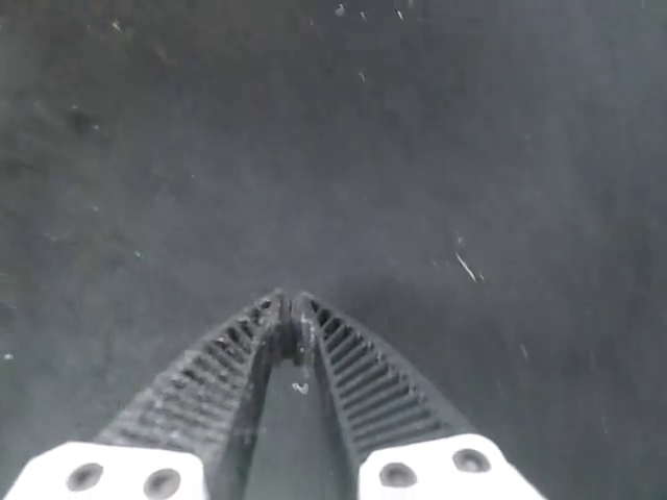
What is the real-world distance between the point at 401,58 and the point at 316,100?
1.34 inches

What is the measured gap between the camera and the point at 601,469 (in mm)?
138

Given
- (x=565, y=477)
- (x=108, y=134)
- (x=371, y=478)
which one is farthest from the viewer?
(x=108, y=134)

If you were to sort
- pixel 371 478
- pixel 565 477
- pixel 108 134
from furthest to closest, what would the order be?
pixel 108 134 > pixel 565 477 > pixel 371 478

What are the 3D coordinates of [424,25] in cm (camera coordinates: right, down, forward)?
(3.5, -7.8, 17.0)

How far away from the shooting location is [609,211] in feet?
0.510

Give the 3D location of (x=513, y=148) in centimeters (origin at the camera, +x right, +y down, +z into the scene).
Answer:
(6.3, -3.2, 16.0)

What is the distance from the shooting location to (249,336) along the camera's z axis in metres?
0.112

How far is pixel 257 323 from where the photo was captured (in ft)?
0.384

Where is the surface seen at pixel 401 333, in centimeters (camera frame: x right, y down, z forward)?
(2.3, 2.8, 14.6)

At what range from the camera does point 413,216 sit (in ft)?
0.508

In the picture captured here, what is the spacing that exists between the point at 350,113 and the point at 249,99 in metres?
0.035

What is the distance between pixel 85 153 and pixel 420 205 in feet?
0.369

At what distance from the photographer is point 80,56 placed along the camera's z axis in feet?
0.544

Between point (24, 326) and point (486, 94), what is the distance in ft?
0.551

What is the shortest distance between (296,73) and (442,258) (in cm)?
8.1

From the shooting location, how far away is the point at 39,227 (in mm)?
153

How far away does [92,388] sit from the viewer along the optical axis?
0.469ft

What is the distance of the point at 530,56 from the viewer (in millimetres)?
167

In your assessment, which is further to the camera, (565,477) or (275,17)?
(275,17)

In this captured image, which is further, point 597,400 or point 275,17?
point 275,17

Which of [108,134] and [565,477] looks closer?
[565,477]

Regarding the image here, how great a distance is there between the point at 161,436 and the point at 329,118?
0.114 m
